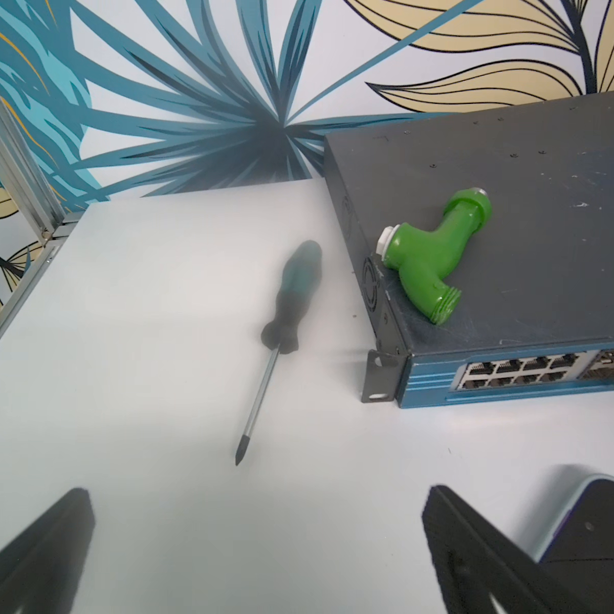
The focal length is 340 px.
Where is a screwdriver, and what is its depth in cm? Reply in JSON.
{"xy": [303, 267], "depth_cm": 25.6}
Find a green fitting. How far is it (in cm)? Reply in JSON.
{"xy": [416, 252], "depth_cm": 19.6}
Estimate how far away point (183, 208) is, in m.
0.392
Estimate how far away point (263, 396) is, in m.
0.218
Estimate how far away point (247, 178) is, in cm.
42.1
